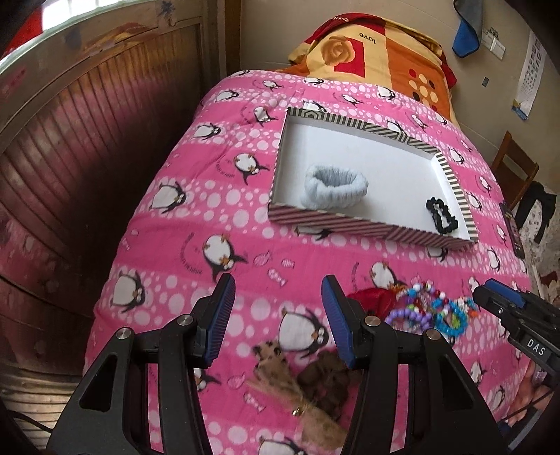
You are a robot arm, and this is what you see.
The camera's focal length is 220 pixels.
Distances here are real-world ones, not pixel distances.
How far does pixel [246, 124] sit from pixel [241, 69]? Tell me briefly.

Estimated: 57.4 centimetres.

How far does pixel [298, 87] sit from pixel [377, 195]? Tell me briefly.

Estimated: 34.1 centimetres.

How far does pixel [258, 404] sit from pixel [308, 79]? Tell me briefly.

Estimated: 63.2 centimetres.

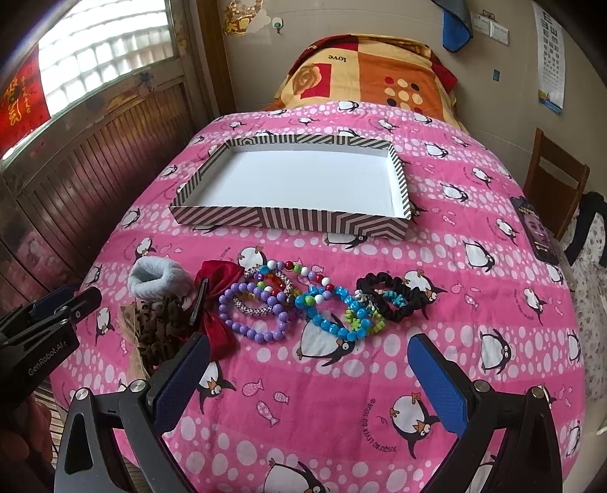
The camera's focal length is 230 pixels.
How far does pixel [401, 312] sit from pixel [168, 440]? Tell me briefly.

Estimated: 25.9 centimetres.

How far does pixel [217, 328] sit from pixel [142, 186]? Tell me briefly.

Estimated: 57.0 centimetres.

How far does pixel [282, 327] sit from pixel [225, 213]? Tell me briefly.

Estimated: 16.8 centimetres.

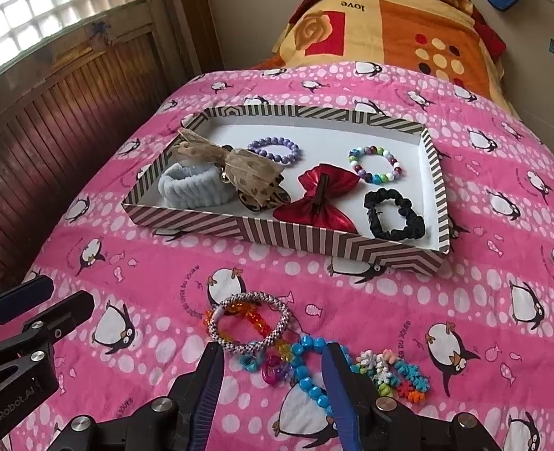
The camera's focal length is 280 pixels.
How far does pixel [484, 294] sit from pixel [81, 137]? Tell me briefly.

Estimated: 71.9 centimetres.

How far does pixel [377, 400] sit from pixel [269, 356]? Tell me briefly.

Estimated: 13.5 centimetres.

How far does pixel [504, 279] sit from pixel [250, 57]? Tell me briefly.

Estimated: 90.1 centimetres.

